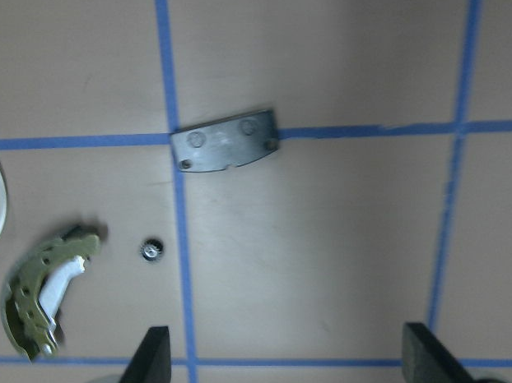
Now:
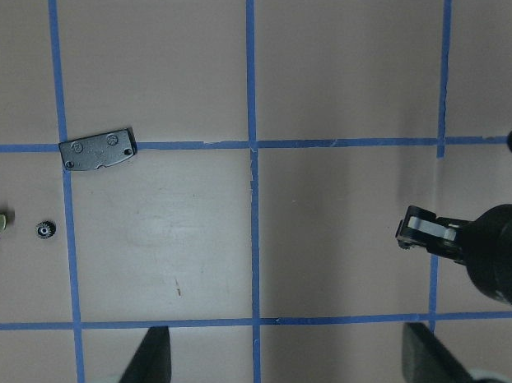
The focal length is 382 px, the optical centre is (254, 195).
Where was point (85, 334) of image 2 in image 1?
[201, 371]
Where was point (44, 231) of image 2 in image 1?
[148, 252]
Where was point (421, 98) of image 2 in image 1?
out of view
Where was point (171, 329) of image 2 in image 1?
[313, 369]
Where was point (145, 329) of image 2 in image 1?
[279, 368]
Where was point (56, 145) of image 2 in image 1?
[164, 136]
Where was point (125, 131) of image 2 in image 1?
[266, 114]
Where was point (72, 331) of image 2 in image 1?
[184, 368]
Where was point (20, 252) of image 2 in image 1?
[117, 276]
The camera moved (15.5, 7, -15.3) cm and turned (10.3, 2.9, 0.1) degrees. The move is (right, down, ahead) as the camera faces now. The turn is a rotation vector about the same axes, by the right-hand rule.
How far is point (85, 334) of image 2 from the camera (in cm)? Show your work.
Same point in image 1: (201, 371)
Lens distortion: small
Corrected for the turn = (201, 371) rotated by (-10.3, -2.9, -0.1) degrees = (175, 465)
Disparity in y = 465 - 334 = 131 px
Pixels from centre = 465 - 195 = 270 px
Depth = (focal length * move down - pixels from centre * move ahead) / disparity = (382 * 7 - 270 * (-15.3)) / 131 = (2674 - (-4131)) / 131 = 6805 / 131 = 51.9 cm
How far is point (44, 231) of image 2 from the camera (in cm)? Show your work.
Same point in image 1: (148, 252)
Lens distortion: small
Corrected for the turn = (148, 252) rotated by (-10.3, -2.9, -0.1) degrees = (122, 327)
Disparity in y = 327 - 231 = 96 px
Pixels from centre = 327 - 195 = 132 px
Depth = (focal length * move down - pixels from centre * move ahead) / disparity = (382 * 7 - 132 * (-15.3)) / 96 = (2674 - (-2019.6)) / 96 = 4693.6 / 96 = 48.9 cm
